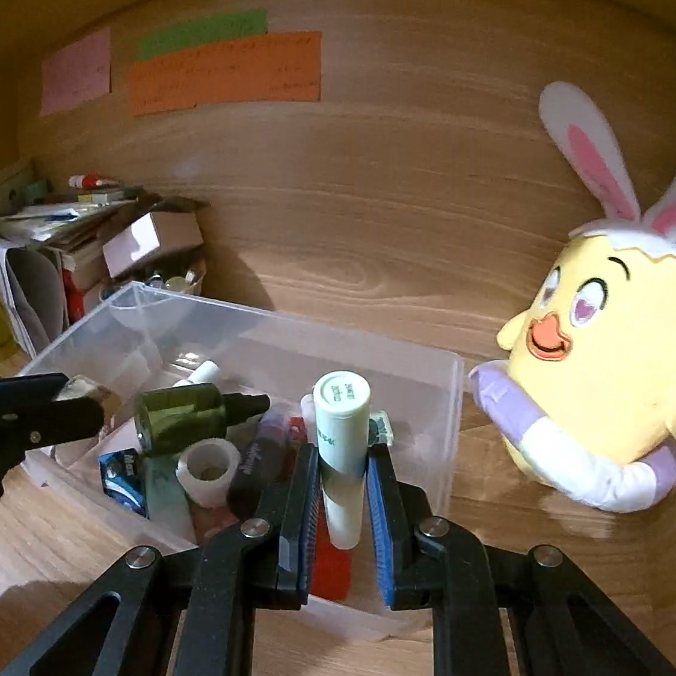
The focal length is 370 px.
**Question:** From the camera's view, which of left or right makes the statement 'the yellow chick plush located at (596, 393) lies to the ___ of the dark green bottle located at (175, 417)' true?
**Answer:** right

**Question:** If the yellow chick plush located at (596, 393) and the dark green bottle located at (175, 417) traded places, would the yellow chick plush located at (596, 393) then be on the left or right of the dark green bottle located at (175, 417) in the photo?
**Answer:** left

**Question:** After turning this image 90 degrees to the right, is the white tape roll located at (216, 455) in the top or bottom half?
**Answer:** top

